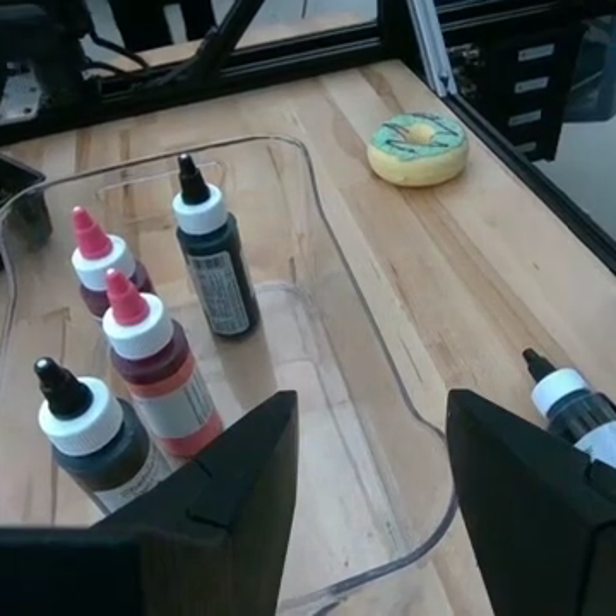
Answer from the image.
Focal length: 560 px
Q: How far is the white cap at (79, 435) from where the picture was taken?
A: 205 millimetres
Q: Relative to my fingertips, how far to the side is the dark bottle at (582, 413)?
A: Right by 111 millimetres
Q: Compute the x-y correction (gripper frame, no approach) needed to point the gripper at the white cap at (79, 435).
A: Left by 102 millimetres, down by 58 millimetres
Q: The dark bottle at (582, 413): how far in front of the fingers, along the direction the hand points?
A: 135 millimetres
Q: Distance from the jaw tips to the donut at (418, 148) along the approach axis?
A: 363 millimetres
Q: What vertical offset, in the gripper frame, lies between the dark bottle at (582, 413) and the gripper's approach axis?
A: Down by 79 millimetres
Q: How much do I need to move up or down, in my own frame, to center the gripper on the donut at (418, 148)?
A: Up by 29 millimetres
